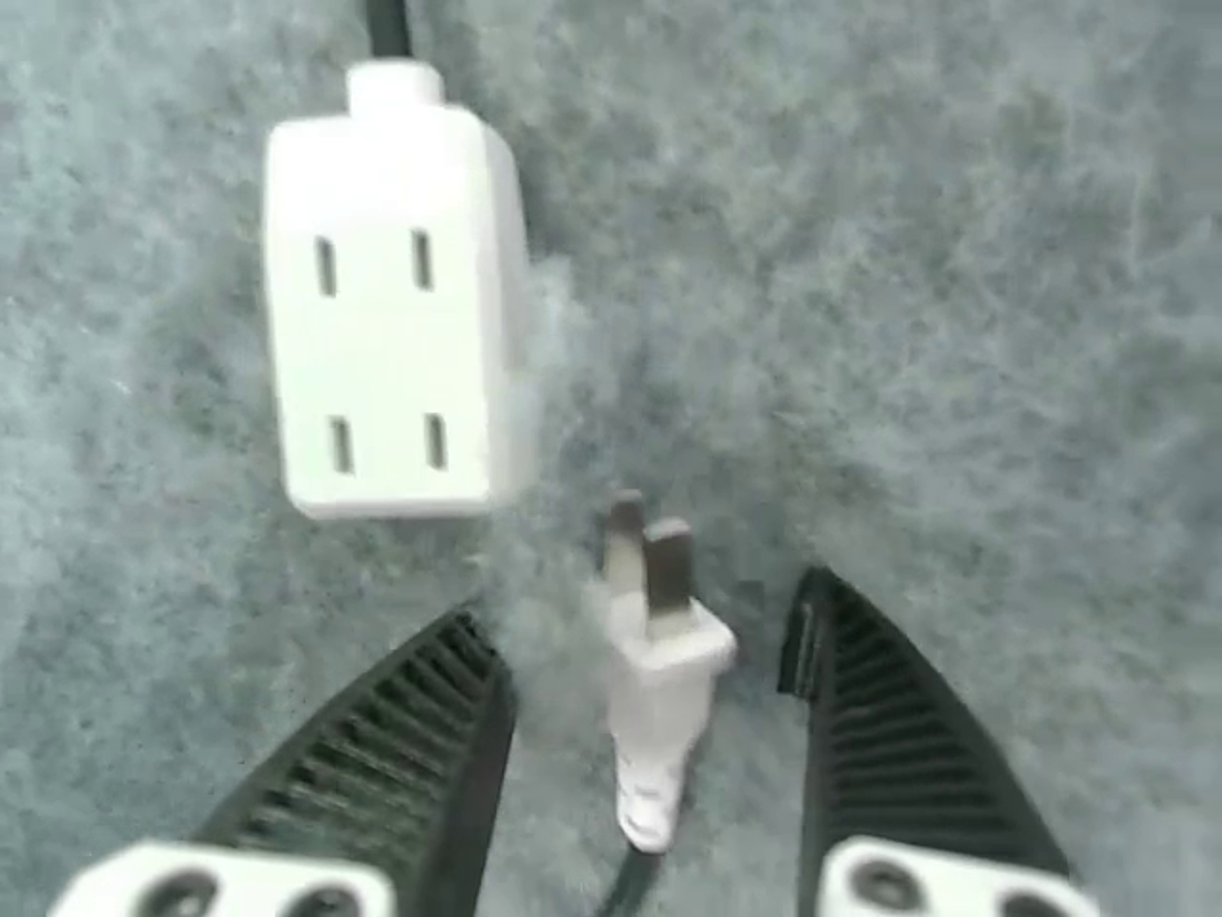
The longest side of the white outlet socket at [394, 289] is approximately 5.7 cm.
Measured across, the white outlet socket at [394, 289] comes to 3.2 cm.
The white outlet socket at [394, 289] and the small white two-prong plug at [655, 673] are 5.8 cm apart.
